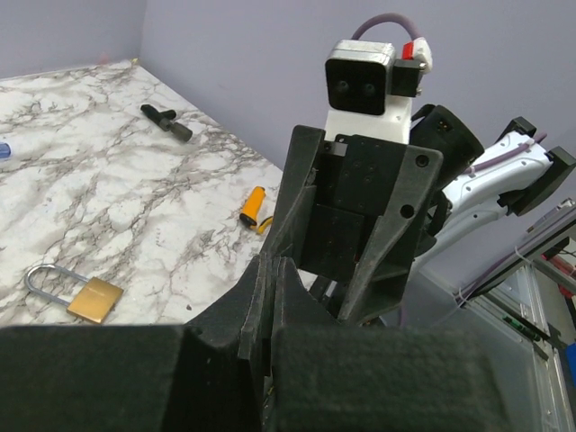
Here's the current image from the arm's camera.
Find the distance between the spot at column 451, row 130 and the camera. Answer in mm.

Roughly 271 mm.

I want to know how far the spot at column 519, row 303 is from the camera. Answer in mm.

The spot at column 519, row 303 sits about 968 mm away.

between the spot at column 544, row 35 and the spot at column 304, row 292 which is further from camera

The spot at column 544, row 35 is further away.

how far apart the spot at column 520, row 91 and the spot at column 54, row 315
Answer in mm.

About 818 mm, straight-line.

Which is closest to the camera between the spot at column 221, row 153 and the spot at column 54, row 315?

Should be the spot at column 54, row 315.

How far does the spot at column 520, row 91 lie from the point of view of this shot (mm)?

About 630 mm.

